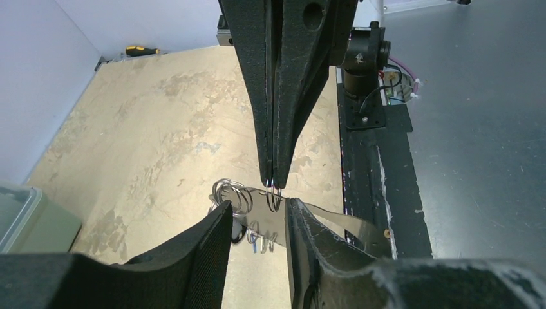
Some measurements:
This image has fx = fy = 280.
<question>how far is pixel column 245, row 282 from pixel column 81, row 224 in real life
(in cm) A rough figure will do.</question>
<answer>35</answer>
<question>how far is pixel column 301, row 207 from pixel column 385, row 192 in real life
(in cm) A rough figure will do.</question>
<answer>34</answer>
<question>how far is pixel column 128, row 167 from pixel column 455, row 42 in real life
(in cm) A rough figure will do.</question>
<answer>74</answer>
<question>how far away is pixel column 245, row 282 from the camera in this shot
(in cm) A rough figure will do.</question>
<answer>41</answer>
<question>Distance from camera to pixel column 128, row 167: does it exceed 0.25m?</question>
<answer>yes</answer>
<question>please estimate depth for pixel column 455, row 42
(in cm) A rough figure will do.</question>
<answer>57</answer>
